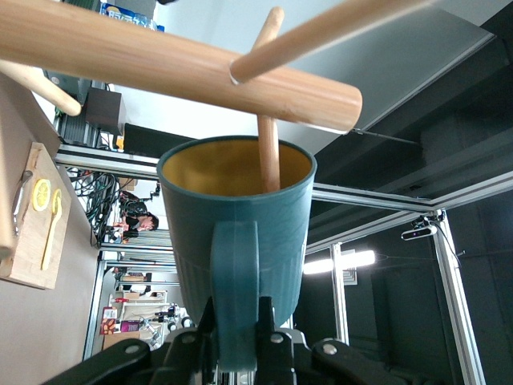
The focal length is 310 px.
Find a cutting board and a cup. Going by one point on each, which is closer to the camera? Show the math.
Cutting board: at (20, 268), depth ≈ 52.3 cm
Cup: at (239, 236), depth ≈ 11.5 cm
Depths: 11.5 < 52.3
Closer to the camera: cup
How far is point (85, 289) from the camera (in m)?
1.436
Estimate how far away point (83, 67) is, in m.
0.116
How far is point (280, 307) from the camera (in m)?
0.154
